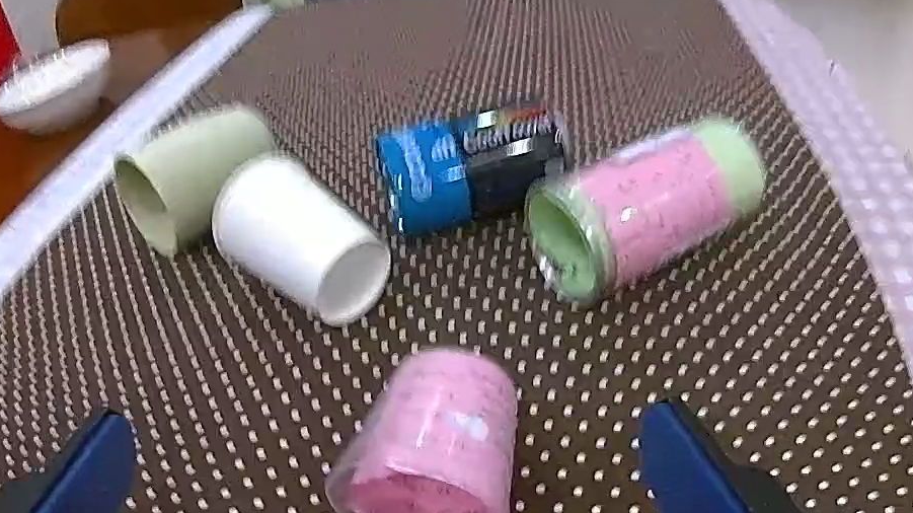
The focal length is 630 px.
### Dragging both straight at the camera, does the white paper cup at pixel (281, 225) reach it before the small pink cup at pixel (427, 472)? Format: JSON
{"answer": "no"}

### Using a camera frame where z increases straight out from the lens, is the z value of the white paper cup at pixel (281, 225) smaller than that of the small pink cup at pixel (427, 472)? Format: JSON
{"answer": "no"}

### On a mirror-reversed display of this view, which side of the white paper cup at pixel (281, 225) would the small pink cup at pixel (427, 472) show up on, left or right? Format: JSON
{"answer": "left"}

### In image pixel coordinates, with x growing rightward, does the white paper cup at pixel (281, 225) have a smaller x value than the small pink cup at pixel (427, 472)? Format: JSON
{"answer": "yes"}

